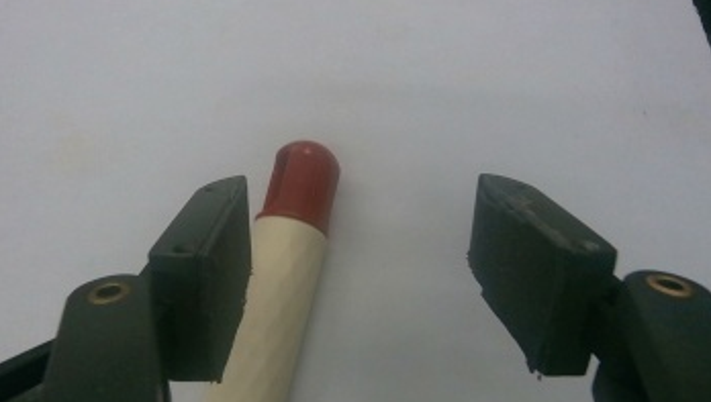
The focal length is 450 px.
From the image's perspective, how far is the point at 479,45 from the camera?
194mm

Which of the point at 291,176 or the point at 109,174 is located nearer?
the point at 291,176

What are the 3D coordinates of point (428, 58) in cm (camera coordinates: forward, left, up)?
(19.1, -3.0, 6.1)

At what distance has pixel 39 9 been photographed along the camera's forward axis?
0.22 meters

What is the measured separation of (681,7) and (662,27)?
0.02 metres

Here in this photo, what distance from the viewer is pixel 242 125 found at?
177 mm

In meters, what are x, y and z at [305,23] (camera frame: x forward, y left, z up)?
(0.205, 0.023, 0.082)

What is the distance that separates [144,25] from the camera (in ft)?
0.69

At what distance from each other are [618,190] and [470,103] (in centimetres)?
6.1

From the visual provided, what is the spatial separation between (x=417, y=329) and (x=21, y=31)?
23.3 centimetres

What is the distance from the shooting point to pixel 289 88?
186mm

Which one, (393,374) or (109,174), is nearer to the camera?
(393,374)

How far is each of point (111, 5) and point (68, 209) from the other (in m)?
0.12

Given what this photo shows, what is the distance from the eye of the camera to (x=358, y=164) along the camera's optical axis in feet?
0.55

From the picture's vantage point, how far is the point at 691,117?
172mm

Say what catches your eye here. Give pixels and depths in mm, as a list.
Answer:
- red cap [303, 184]: 139 mm

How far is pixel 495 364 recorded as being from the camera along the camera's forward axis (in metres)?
0.13

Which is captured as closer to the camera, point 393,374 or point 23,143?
point 393,374
